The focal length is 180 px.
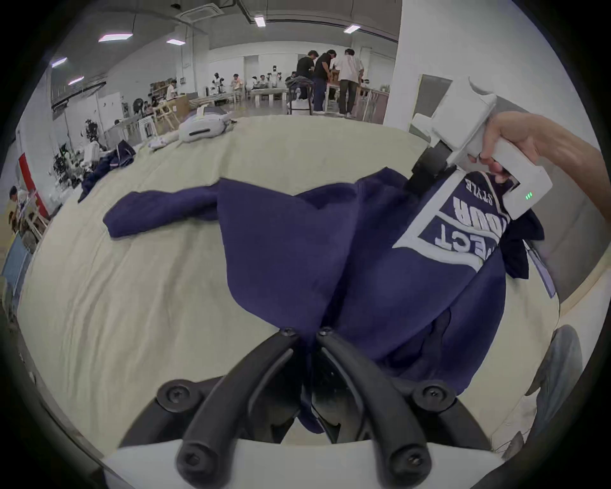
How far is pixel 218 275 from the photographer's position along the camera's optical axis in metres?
0.169

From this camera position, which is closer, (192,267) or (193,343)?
(193,343)

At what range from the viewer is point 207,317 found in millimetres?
142

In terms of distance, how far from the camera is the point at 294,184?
0.906 feet

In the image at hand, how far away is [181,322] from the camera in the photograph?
13.4 cm

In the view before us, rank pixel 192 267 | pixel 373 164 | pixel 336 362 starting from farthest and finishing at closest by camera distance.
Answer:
pixel 373 164
pixel 192 267
pixel 336 362

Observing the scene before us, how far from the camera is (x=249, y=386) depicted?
0.165ft

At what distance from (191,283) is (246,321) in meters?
0.073

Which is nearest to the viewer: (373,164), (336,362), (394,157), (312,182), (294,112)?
(336,362)

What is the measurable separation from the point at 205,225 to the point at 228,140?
0.351 meters

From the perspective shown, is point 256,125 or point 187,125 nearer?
point 187,125

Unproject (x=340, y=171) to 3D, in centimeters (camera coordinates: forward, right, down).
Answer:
(31.6, 6.4, -13.7)

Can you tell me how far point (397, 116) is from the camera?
3.124 ft

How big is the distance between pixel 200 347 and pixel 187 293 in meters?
0.058

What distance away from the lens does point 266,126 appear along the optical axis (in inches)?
20.89

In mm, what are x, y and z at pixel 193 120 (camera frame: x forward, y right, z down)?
(415, -362, -402)

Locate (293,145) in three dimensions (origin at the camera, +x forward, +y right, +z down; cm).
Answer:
(39.7, -3.0, -24.4)

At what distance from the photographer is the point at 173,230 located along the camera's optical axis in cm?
20.3

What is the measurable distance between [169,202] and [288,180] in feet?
0.618

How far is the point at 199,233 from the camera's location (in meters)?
0.202

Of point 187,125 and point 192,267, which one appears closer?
point 192,267

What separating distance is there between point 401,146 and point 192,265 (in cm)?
66.6

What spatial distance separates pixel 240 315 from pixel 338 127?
667 millimetres
